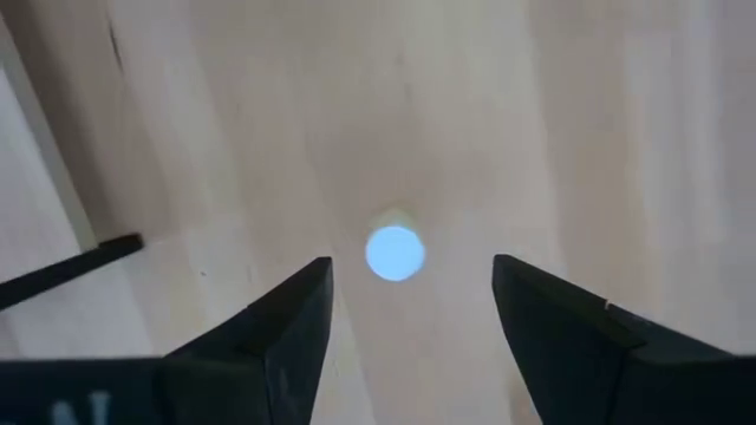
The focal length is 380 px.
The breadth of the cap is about 3 cm.
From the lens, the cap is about 18 cm away.
